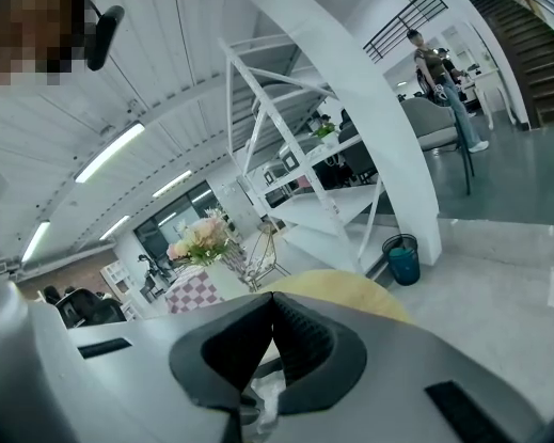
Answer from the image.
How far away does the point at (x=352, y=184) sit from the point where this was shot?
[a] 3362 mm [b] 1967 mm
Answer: b
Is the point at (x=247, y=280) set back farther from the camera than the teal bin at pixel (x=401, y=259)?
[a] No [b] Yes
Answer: b
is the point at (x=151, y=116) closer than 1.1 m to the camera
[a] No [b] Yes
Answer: a
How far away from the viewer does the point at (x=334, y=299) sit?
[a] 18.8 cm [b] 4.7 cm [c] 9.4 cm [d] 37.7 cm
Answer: d
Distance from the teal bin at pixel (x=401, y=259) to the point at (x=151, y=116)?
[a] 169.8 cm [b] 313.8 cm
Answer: b
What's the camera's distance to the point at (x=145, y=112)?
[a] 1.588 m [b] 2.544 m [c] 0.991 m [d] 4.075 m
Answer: a
